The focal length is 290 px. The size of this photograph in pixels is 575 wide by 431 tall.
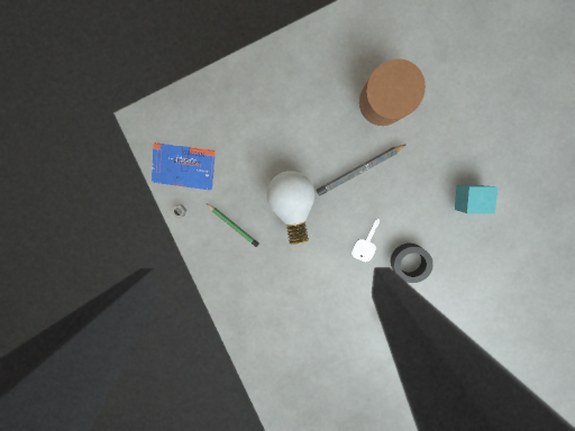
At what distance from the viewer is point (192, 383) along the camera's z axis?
1199 mm

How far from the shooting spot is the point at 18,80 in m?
1.064

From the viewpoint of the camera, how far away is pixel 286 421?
0.449 m

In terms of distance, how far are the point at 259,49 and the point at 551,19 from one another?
0.338 meters

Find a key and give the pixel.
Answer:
[365, 246]

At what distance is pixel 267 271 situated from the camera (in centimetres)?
41.4

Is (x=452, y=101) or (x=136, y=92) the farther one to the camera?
(x=136, y=92)

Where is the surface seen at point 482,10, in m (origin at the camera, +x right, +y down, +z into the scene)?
(0.225, -0.237, 0.341)

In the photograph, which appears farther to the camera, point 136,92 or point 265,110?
point 136,92

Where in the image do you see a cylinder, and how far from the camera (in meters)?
(392,92), 0.313 meters

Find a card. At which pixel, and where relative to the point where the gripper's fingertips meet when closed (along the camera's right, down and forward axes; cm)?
(183,166), offset (-13.2, -9.2, 28.4)

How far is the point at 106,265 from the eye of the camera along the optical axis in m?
1.149

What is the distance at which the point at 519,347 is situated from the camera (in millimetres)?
399

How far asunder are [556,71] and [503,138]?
91mm

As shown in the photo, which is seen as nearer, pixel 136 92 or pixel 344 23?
pixel 344 23

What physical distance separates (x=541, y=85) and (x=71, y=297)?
1.517 meters

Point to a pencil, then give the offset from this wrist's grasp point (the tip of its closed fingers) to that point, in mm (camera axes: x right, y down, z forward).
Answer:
(359,170), offset (100, -83, 256)

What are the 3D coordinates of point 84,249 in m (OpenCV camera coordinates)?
(-0.788, 0.133, 1.147)

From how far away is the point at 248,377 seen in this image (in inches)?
17.43

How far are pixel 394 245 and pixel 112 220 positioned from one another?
3.553 feet

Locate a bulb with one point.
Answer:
[292,202]

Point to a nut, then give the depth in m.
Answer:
(175,211), 0.408 m

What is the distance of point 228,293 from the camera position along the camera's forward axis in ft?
1.391
